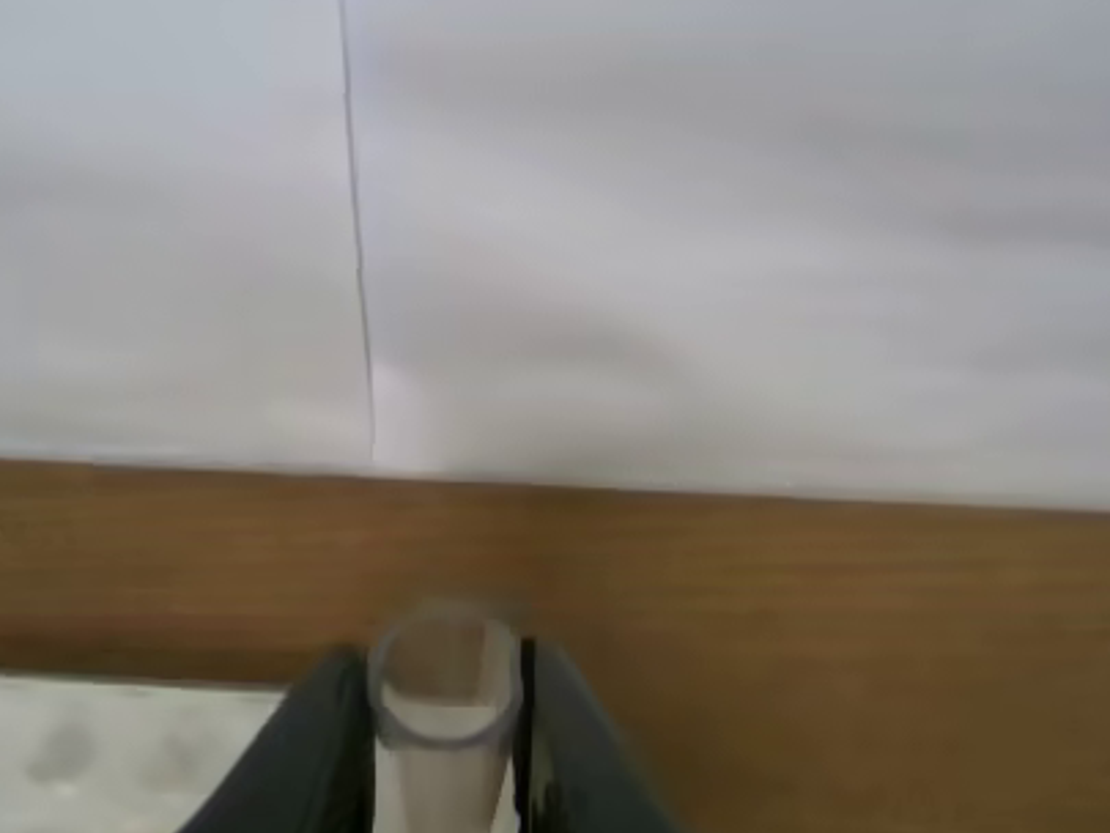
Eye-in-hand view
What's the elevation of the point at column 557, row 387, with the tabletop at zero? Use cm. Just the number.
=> 5.5
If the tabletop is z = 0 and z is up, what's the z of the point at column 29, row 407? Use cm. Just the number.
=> 3.1
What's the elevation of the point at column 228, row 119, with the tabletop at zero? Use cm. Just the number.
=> 15.7
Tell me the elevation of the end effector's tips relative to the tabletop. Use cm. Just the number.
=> 19.4
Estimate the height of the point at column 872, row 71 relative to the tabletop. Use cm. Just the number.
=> 17.6
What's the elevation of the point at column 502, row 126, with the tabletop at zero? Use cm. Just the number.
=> 15.7
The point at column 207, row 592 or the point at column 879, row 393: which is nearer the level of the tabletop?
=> point at column 207, row 592
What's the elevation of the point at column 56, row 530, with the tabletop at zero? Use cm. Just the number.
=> 0.0
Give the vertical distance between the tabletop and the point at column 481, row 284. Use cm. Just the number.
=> 10.0
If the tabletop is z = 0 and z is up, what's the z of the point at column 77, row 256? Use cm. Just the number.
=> 10.7
